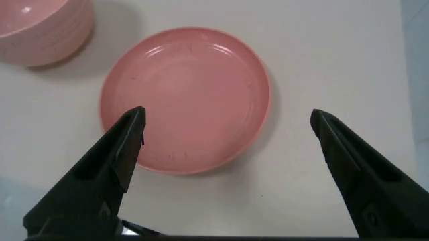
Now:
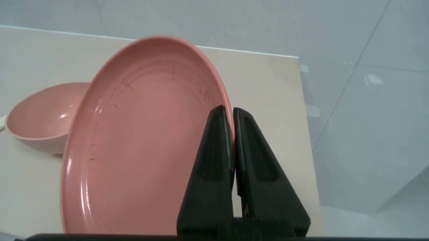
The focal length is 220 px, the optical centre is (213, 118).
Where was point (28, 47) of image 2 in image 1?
out of view
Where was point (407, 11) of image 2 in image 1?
out of view
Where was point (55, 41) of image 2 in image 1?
out of view
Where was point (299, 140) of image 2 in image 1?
[374, 56]
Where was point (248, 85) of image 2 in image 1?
out of view
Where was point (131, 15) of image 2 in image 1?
out of view
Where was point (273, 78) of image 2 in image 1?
out of view
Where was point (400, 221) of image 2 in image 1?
out of view
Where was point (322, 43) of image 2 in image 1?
out of view
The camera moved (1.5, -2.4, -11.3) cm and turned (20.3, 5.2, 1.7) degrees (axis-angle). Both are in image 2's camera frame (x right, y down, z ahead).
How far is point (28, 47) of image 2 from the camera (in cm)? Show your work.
In image 1: out of view, so can't triangulate
Depth by eye ≈ 68.8 cm
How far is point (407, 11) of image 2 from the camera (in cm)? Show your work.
In image 1: out of view, so can't triangulate
Depth by eye ≈ 51.3 cm
